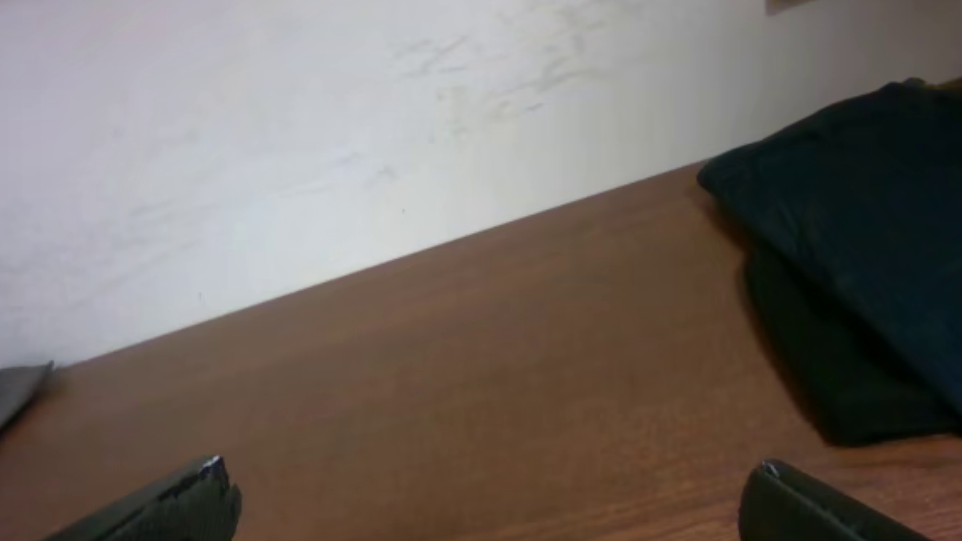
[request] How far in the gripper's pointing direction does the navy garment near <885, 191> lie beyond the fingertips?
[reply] 31.3 centimeters.
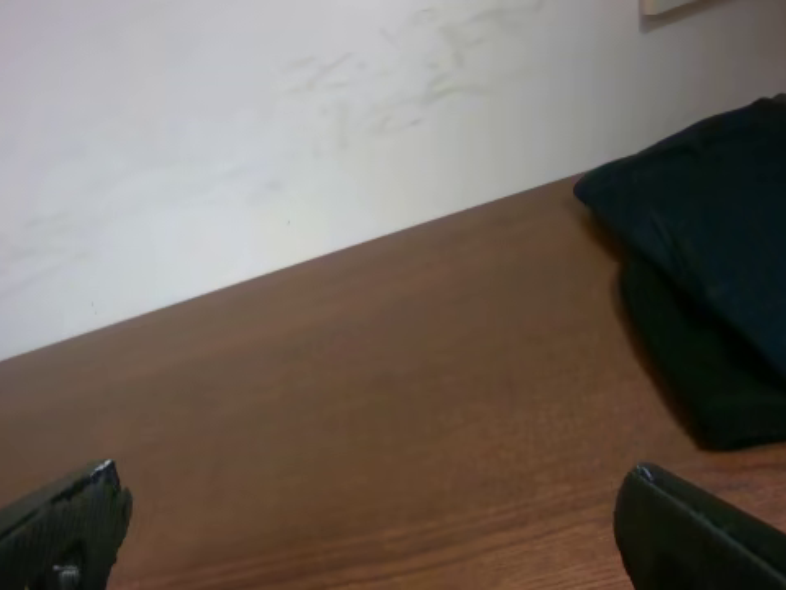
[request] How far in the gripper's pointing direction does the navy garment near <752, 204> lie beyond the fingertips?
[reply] 31.4 centimeters.
